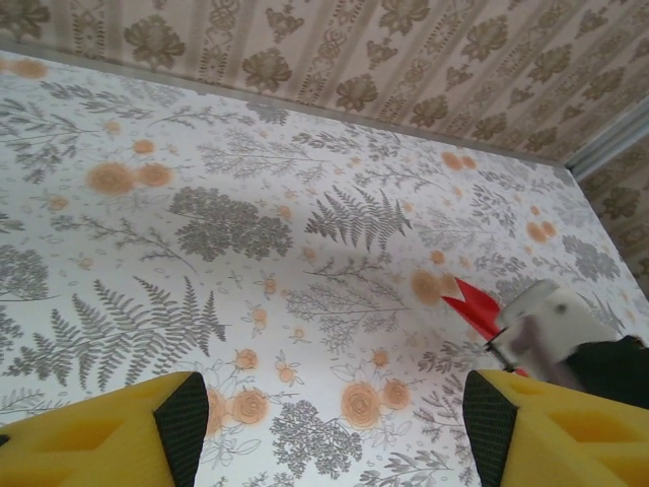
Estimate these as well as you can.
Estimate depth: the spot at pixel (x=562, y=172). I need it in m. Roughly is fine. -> 0.80 m
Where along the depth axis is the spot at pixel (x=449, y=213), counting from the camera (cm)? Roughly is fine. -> 58 cm
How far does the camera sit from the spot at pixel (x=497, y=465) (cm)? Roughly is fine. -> 8 cm
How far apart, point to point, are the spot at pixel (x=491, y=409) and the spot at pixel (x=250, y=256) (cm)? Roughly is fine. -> 35 cm
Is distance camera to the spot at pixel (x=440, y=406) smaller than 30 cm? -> no
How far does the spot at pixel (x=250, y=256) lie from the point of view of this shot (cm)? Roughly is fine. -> 41 cm
